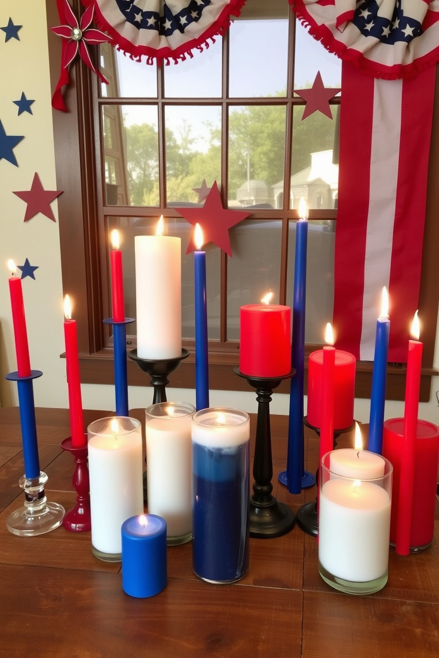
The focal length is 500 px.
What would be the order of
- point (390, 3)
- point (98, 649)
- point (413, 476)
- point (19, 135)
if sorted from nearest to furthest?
point (98, 649) < point (413, 476) < point (390, 3) < point (19, 135)

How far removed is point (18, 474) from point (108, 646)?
45 cm

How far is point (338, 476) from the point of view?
570 mm

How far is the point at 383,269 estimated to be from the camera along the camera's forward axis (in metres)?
1.80

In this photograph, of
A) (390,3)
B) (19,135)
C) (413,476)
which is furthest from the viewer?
(19,135)

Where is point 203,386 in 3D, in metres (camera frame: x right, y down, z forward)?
(-0.02, 0.08, 0.69)

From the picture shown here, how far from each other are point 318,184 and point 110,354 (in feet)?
3.40

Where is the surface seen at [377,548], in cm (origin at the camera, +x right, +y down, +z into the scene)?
(18, 25, 56)

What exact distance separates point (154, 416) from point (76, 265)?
139 cm

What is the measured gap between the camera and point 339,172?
176 centimetres

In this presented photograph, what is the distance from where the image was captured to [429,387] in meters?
1.86

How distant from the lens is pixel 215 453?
0.56 meters

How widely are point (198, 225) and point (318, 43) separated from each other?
1430mm

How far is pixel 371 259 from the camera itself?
1.80 metres

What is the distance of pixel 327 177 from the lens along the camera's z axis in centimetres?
185

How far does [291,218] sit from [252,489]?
1.28 metres

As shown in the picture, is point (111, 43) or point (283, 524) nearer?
point (283, 524)

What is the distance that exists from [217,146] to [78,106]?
52cm

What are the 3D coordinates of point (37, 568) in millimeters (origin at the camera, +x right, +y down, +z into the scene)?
(-224, 296, 614)

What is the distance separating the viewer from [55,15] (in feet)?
5.73

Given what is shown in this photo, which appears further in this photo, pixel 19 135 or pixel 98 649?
pixel 19 135

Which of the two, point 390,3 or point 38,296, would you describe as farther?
point 38,296

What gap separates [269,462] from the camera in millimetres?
699
